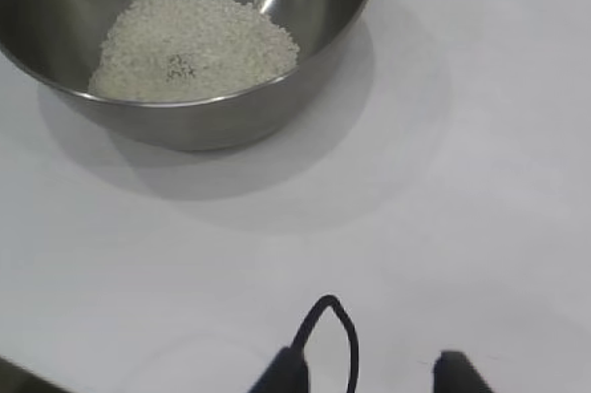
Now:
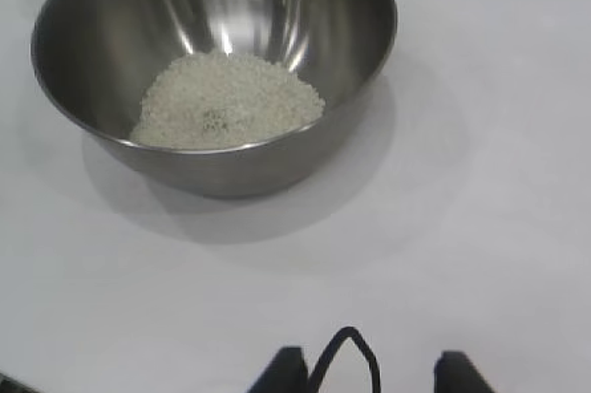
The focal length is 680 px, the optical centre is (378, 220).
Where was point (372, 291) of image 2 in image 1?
[351, 250]
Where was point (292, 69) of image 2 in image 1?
[264, 11]
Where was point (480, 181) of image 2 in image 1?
[462, 133]
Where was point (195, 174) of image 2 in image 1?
[161, 128]
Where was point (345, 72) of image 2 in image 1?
[321, 15]
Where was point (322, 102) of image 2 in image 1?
[296, 48]
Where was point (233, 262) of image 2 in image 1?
[204, 220]
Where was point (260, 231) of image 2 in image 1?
[233, 187]
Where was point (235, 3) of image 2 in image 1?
out of view
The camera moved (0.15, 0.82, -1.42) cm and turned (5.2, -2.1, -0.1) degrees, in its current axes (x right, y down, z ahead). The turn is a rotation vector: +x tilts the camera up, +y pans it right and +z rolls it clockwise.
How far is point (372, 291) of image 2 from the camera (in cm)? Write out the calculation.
Match in image 1: (351, 250)
Lens distortion: small
Corrected for the turn = (351, 250) rotated by (-5.2, 2.1, 0.1) degrees = (376, 312)
Shift in y = 312 − 291 = 21 px
Pixels from centre = 312 − 220 = 92 px
Depth = (focal length × move down − pixels from centre × move ahead) ÷ shift = (680 × 0.82 − 92 × (-1.42)) ÷ 21 = (557.6 − (-130.64)) ÷ 21 = 688.24 ÷ 21 = 32.8 cm
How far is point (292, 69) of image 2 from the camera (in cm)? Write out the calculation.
Match in image 1: (264, 11)
Lens distortion: small
Corrected for the turn = (264, 11) rotated by (-5.2, 2.1, 0.1) degrees = (292, 78)
Shift in y = 78 − 69 = 9 px, too small to triangulate
Estimated depth ≈ 39.0 cm
